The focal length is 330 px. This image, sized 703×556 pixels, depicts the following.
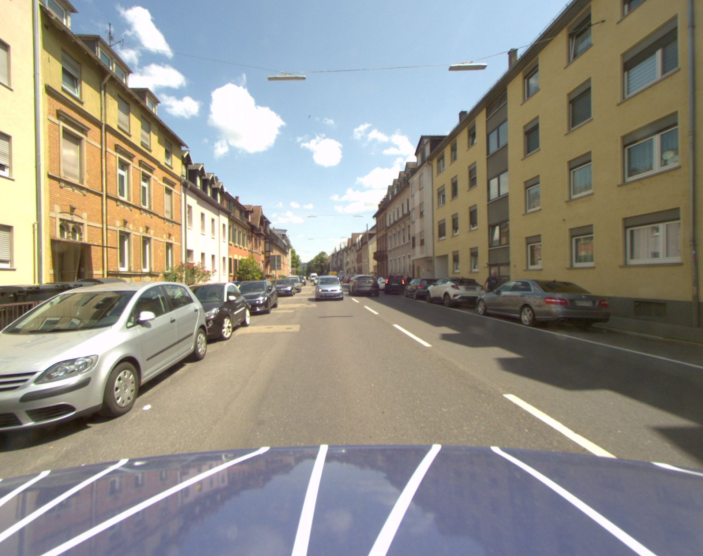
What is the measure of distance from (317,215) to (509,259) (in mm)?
30412

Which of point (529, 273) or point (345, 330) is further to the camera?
point (529, 273)

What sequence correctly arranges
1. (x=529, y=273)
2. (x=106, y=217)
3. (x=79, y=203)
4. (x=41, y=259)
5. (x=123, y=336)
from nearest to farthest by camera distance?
1. (x=123, y=336)
2. (x=41, y=259)
3. (x=79, y=203)
4. (x=106, y=217)
5. (x=529, y=273)

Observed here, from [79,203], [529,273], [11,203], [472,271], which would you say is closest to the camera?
[11,203]

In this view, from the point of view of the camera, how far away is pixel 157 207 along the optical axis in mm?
17785

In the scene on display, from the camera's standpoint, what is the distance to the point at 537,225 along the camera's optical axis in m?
16.4

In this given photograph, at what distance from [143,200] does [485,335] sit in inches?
697

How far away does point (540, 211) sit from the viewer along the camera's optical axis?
53.8 feet

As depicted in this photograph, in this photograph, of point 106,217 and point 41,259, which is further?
point 106,217

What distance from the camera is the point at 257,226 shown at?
41.7 m

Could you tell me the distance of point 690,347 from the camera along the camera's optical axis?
27.5 ft

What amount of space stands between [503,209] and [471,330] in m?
11.4

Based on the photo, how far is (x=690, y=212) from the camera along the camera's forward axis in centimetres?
1007

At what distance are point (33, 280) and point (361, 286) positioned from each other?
1695cm

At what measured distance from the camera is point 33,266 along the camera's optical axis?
32.5 ft

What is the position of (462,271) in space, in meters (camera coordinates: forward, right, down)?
(24.46, 7.74, -0.41)

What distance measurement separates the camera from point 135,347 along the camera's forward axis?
4106 mm

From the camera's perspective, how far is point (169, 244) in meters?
19.4

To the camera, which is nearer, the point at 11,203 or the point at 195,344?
the point at 195,344

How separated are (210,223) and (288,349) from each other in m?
22.4

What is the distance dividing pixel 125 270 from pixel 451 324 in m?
14.4

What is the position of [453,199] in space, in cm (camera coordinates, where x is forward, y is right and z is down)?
(2614, 757, -595)

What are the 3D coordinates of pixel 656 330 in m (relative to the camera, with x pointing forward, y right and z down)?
(10.54, 8.83, 1.54)
